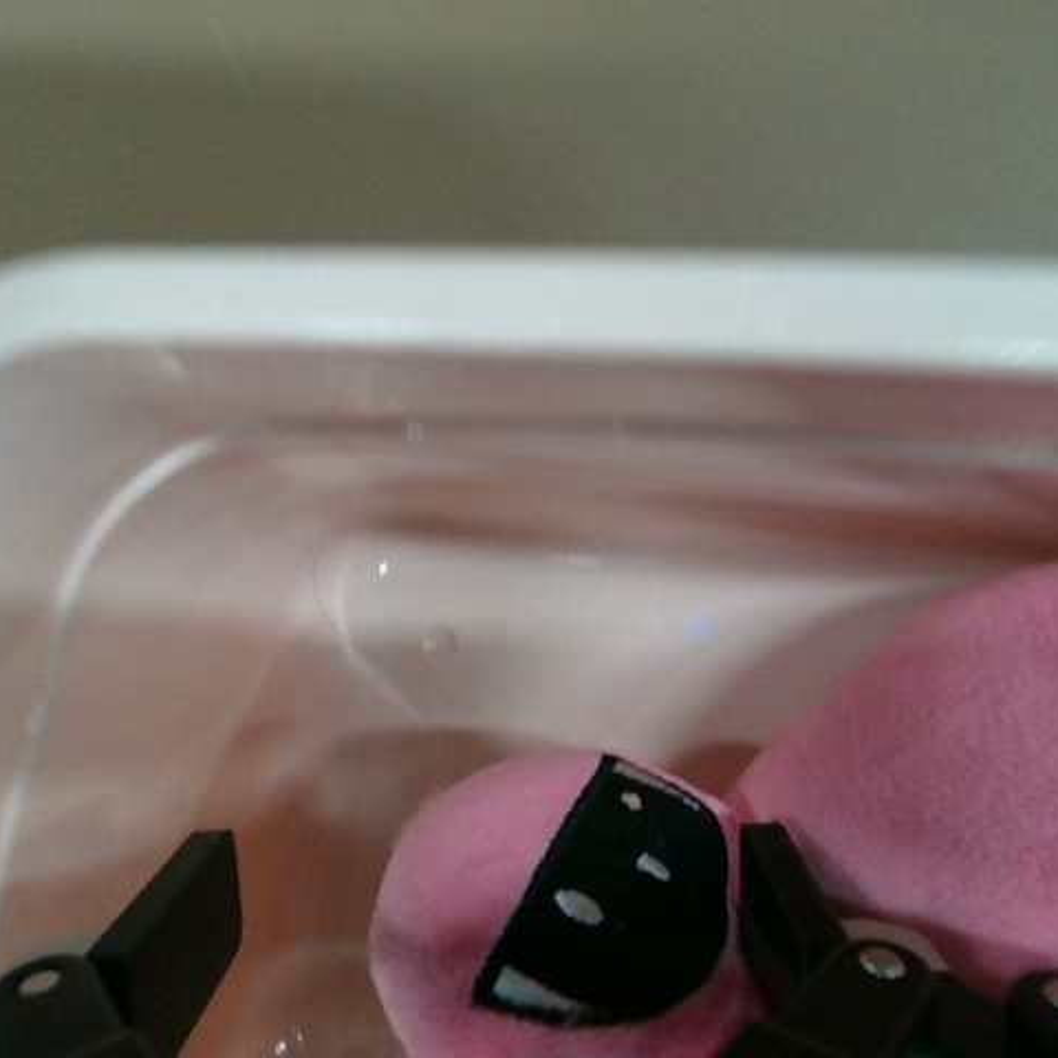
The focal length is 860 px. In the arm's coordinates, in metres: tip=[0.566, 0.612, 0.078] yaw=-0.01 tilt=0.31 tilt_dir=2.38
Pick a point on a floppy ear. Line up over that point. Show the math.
Floppy ear: at (554, 920)
Where the gripper would land: (491, 843)
Error right in the picture ≈ 0.016 m
Error up in the picture ≈ -0.007 m
Picture right, in the arm's axes = (cos(yaw), sin(yaw)) = (cos(-0.01), sin(-0.01)) = (1.000, -0.010)
Picture up, in the arm's axes = (-sin(yaw), cos(yaw)) = (0.010, 1.000)
Move = error right * picture right + error up * picture up = 0.016 * (1.000, -0.010) + (-0.007) * (0.010, 1.000) = (0.016, -0.007) m
Target = tip + move = (0.566, 0.612) + (0.016, -0.007) = (0.582, 0.605) m
Length of the move = sqrt(0.016^2 + (-0.007)^2) = 0.017 m
Already lined up (within 0.02 m)? 0.017 < 0.02, so yes
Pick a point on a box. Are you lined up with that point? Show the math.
Box: at (261, 541)
Where the gripper would land: (491, 843)
Error right in the picture ≈ -0.064 m
Error up in the picture ≈ 0.061 m
Picture right, in the arm's axes = (cos(yaw), sin(yaw)) = (cos(-0.01), sin(-0.01)) = (1.000, -0.010)
Picture up, in the arm's axes = (-sin(yaw), cos(yaw)) = (0.010, 1.000)
Move = error right * picture right + error up * picture up = -0.064 * (1.000, -0.010) + 0.061 * (0.010, 1.000) = (-0.063, 0.062) m
Target = tip + move = (0.566, 0.612) + (-0.063, 0.062) = (0.503, 0.674) m
Length of the move = sqrt((-0.063)^2 + 0.062^2) = 0.088 m
Lined up (within 0.02 m)? 0.088 >= 0.02, so no
